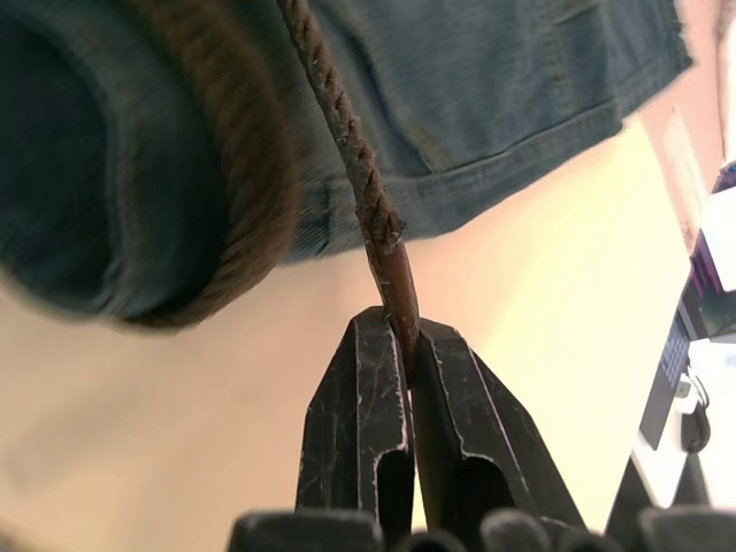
Input: I want the one farther from the camera, the surface at column 467, row 81 or the surface at column 374, row 235.
[A] the surface at column 467, row 81 [B] the surface at column 374, row 235
Output: A
Input: How far is the surface at column 637, row 304 from where the picture was taken?
[A] 20 centimetres [B] 35 centimetres
Output: B
Input: If I'm looking through this camera, how far away is the surface at column 389, row 227?
[A] 3 centimetres [B] 5 centimetres [C] 15 centimetres [D] 8 centimetres
Output: D
Input: the depth at the surface at column 604, row 347?
[A] 31 centimetres [B] 60 centimetres
Output: A
